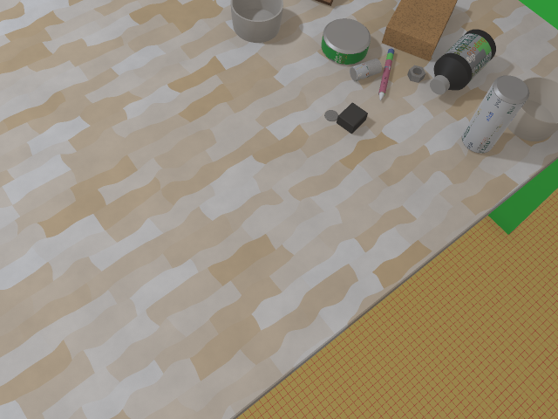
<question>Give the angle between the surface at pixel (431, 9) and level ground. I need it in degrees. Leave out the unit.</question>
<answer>0</answer>
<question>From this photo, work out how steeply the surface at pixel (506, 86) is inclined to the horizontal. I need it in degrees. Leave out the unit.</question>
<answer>0</answer>
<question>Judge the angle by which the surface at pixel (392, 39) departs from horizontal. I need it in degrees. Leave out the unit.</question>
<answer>90</answer>
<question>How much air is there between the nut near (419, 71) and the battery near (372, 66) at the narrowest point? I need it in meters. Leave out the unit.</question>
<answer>0.050</answer>
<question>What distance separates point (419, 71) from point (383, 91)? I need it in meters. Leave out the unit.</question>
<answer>0.088</answer>
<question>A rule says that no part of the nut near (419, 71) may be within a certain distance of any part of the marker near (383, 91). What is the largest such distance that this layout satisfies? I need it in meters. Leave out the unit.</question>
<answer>0.031</answer>
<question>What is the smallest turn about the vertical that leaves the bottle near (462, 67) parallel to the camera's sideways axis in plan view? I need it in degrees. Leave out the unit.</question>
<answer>48</answer>
